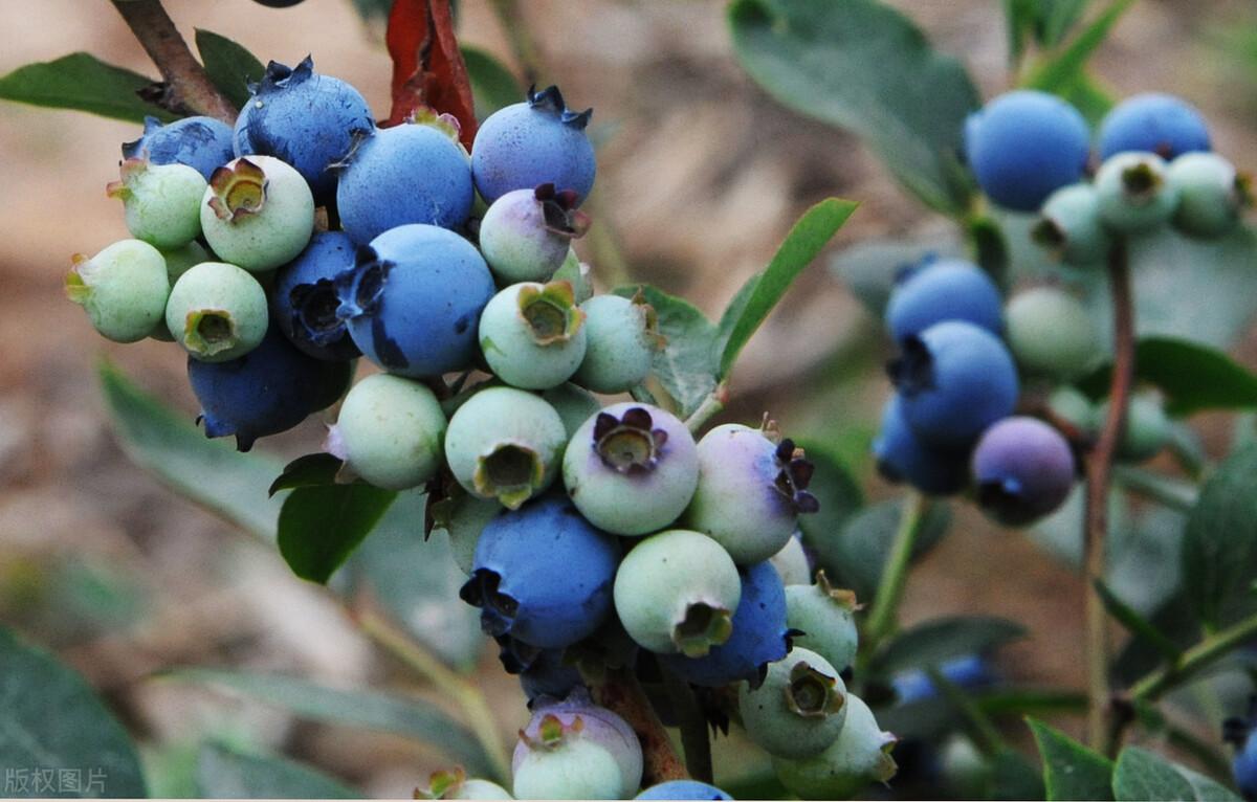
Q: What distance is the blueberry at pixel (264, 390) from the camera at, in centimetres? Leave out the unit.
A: 19.6
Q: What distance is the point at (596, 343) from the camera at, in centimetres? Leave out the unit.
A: 18.5
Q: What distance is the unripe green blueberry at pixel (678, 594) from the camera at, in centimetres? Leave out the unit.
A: 17.4
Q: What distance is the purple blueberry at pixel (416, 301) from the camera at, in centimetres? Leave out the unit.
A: 18.0
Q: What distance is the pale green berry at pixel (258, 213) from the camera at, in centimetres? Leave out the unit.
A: 18.4
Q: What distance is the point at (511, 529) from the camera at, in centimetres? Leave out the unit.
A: 18.0
